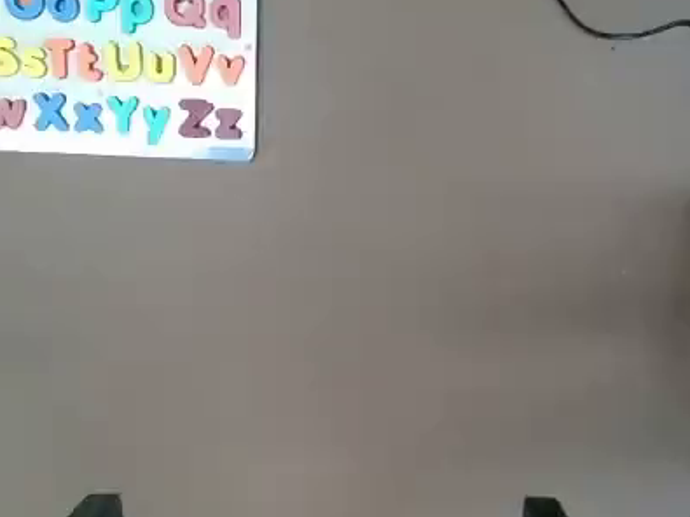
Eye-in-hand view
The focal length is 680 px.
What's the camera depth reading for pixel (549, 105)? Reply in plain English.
58.3 centimetres, roughly.
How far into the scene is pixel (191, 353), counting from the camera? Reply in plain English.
64.1 centimetres, roughly.
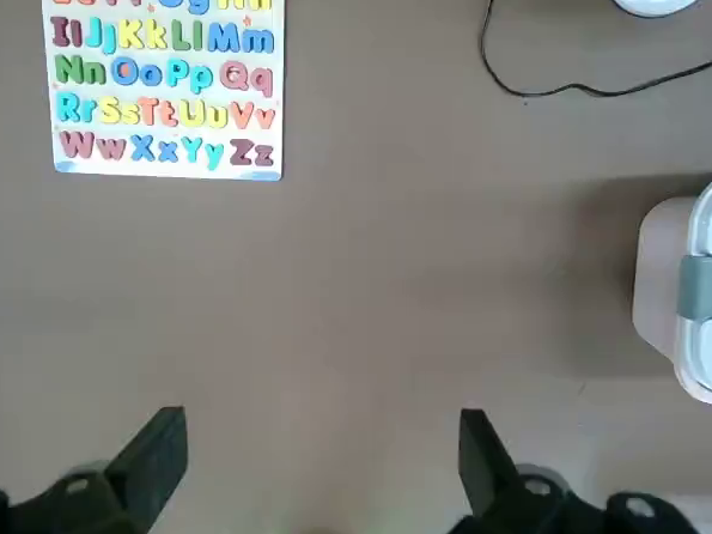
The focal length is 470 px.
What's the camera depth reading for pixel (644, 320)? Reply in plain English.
57.9 centimetres, roughly.
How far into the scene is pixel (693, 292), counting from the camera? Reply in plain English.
47.2 centimetres, roughly.
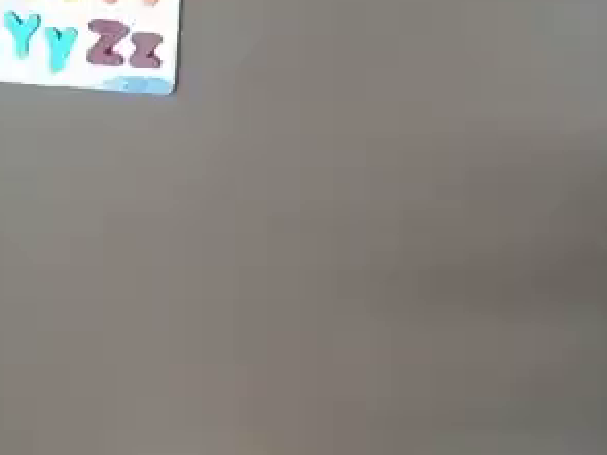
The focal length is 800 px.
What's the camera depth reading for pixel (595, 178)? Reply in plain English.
61.4 centimetres, roughly.
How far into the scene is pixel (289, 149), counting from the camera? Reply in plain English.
60.9 centimetres, roughly.
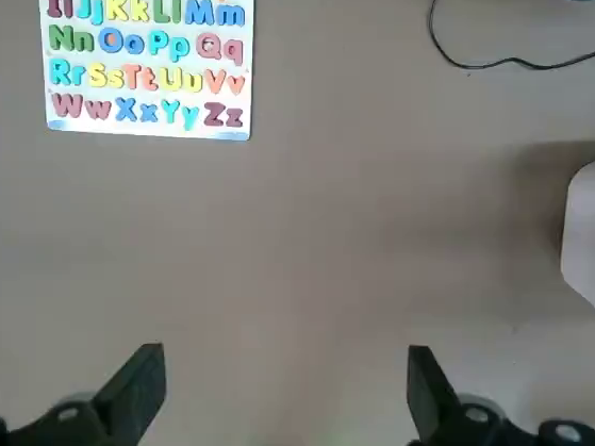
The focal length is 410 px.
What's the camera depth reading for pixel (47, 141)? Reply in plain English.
62.0 centimetres, roughly.
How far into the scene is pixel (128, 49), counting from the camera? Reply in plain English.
57.9 centimetres, roughly.
